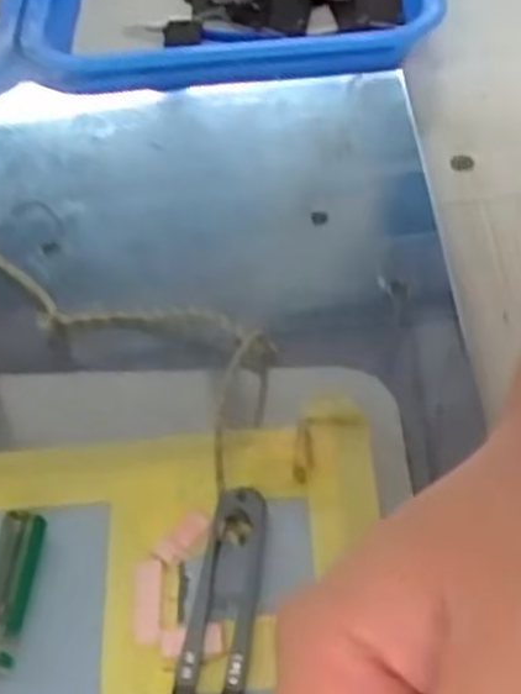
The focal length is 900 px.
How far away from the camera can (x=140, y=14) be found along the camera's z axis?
554mm

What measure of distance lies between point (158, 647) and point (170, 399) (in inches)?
4.02

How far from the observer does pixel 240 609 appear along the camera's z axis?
0.292 m

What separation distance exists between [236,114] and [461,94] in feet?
0.413

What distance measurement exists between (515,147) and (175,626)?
0.300 m

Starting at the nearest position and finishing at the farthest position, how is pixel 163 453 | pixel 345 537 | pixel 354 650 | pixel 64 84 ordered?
pixel 354 650 < pixel 345 537 < pixel 163 453 < pixel 64 84

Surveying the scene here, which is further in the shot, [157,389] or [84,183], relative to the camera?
[84,183]

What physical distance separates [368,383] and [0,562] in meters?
0.149

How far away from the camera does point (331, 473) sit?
0.324 meters

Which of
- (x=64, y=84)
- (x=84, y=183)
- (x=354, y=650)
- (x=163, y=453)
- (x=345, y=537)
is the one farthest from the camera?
(x=64, y=84)

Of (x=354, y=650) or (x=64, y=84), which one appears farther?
(x=64, y=84)

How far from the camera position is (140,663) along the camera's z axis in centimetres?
28.4

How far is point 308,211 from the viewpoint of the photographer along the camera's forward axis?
0.414 m

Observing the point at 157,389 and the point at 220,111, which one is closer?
the point at 157,389

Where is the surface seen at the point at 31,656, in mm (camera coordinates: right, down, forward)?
(-75, 102, 292)

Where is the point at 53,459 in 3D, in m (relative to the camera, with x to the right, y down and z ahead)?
(-0.077, 0.043, 0.342)

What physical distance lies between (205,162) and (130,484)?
176 millimetres

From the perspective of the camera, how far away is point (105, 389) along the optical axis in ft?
1.172

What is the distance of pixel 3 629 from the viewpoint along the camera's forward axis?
0.288 metres

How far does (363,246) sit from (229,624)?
0.180 meters

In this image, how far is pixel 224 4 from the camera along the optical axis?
0.534m

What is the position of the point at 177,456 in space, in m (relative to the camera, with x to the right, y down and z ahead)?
(-0.031, 0.041, 0.335)

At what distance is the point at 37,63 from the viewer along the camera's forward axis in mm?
495
